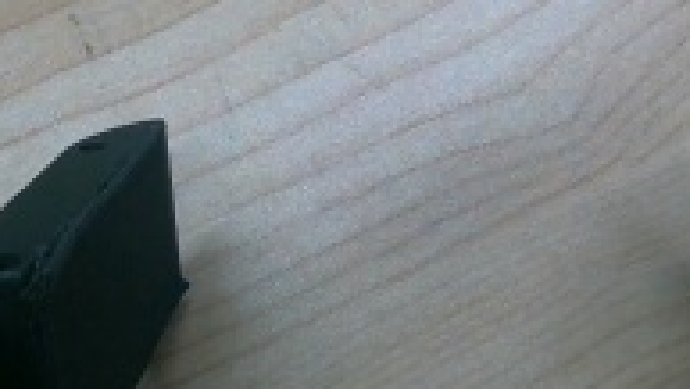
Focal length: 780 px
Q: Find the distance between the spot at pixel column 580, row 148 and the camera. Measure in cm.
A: about 11 cm
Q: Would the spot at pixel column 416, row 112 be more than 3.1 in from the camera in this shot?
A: yes
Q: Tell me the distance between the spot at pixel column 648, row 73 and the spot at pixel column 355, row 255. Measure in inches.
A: about 2 in
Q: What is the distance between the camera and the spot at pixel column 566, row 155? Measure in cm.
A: about 11 cm
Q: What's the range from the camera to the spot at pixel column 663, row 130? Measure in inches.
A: about 4 in
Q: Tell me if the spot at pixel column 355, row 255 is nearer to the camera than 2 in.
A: no
